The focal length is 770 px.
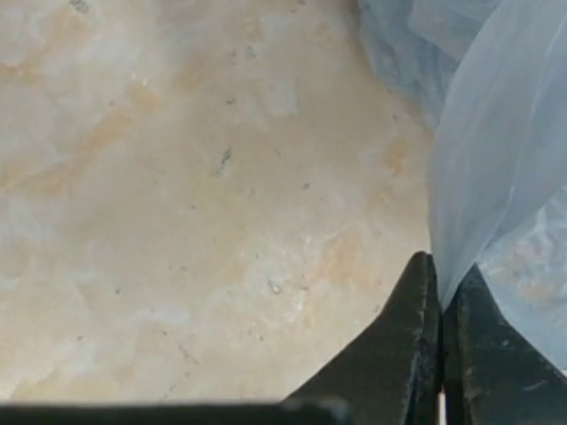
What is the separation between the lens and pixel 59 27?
0.256 m

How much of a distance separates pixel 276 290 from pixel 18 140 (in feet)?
0.337

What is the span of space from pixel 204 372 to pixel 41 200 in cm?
8.3

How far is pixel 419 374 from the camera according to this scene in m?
0.090

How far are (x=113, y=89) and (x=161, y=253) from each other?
58 mm

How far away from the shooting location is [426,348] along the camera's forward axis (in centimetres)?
9.8

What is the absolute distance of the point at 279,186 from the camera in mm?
293

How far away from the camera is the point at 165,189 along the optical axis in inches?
10.85

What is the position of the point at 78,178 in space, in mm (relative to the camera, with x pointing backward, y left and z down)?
(-264, 64, -11)

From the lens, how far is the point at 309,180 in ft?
0.977

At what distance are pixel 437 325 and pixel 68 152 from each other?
18.0cm

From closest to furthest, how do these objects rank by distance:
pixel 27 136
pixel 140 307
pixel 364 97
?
pixel 27 136, pixel 140 307, pixel 364 97

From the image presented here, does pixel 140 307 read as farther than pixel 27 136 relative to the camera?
Yes

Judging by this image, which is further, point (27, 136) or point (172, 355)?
point (172, 355)

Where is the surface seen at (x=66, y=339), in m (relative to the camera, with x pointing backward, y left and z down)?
(-0.268, 0.068, 0.041)

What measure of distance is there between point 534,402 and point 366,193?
23.3 centimetres

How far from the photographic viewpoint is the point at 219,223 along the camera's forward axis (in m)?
0.285

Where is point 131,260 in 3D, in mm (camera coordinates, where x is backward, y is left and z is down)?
(-274, 49, 16)

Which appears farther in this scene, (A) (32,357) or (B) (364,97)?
(B) (364,97)

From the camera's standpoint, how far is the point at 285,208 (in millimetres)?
295

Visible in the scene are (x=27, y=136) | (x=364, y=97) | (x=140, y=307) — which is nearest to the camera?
(x=27, y=136)

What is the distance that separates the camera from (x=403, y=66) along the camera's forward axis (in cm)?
29.8
